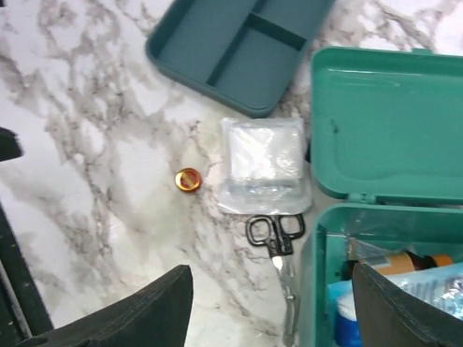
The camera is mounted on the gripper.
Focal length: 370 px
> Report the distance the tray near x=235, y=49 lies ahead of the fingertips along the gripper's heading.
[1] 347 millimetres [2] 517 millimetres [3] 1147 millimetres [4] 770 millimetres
1
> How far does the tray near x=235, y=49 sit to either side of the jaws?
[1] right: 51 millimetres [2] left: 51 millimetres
2
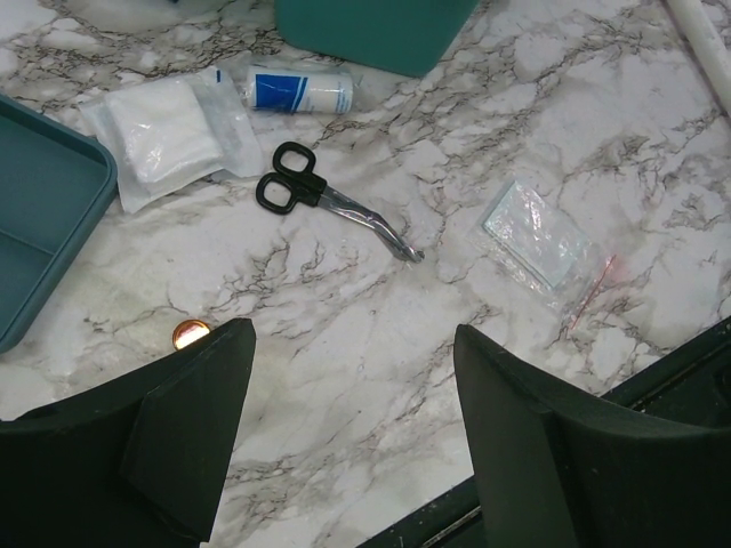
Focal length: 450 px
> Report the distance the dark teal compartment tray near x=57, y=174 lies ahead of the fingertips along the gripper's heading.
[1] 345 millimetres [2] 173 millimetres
2
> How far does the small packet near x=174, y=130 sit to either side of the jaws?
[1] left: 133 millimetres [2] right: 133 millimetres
1
